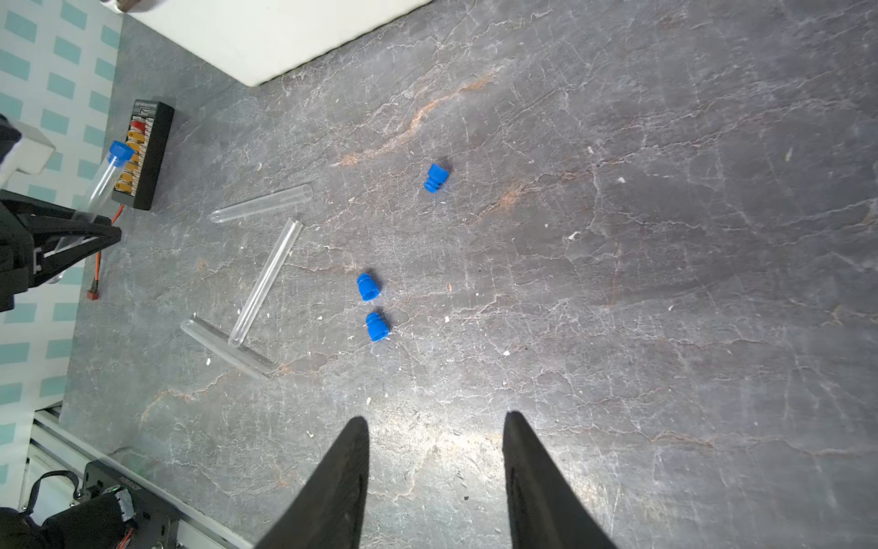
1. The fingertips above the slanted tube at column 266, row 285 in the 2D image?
No
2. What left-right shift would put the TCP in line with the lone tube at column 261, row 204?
Left by 195 millimeters
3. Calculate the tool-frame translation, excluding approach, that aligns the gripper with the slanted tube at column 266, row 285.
Left by 184 millimeters / down by 81 millimeters
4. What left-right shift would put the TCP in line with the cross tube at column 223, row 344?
Left by 238 millimeters
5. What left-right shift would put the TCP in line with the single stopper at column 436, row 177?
Right by 1 millimeter
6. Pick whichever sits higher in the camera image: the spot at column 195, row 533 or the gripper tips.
The gripper tips
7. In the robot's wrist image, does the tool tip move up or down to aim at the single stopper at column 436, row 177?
Up
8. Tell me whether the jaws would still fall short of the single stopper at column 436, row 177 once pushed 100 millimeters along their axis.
Yes
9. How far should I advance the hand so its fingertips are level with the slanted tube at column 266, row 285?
229 millimeters
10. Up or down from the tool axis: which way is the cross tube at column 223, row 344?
Down
